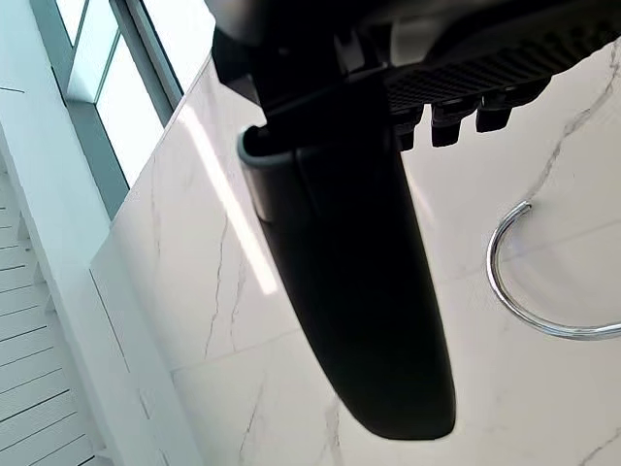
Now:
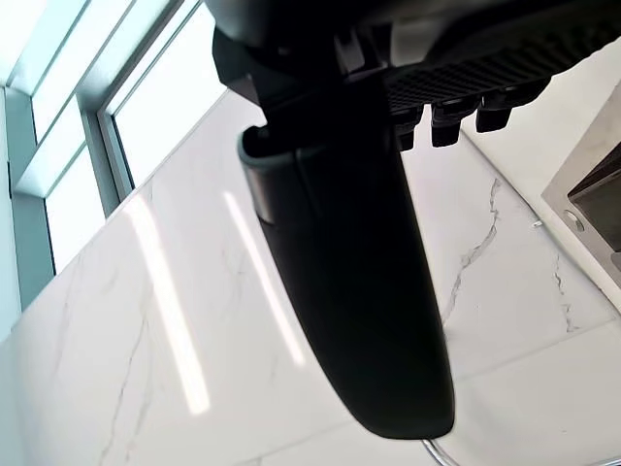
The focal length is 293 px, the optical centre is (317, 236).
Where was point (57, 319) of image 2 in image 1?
[151, 215]
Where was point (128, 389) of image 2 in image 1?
[224, 268]
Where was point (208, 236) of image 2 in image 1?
hidden
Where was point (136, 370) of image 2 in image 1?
[227, 253]
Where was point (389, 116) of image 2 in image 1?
on the gripper
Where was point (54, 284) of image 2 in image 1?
[141, 186]
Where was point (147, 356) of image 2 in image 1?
[235, 242]
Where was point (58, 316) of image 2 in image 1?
[151, 212]
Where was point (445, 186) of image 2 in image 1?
hidden
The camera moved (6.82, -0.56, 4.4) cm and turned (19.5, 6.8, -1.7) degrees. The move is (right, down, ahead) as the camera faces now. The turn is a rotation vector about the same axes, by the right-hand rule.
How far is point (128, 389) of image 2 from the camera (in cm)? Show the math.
Match in image 1: (224, 268)
Lens distortion: small
Without the rotation = (224, 268) rotated by (-19.5, -6.8, 1.7) degrees = (169, 378)
Shift in x = 169 - 128 = 41 px
Pixels from centre = 169 - 317 = -148 px
Depth = (focal length * move right - pixels from centre * move ahead) / shift = (293 * 6.82 - (-148) * 4.4) / 41 = (1998.26 - (-651.2)) / 41 = 2649.46 / 41 = 64.6 cm
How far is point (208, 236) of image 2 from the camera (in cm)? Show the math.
Match in image 1: hidden, so can't triangulate
Depth ≈ 65.0 cm
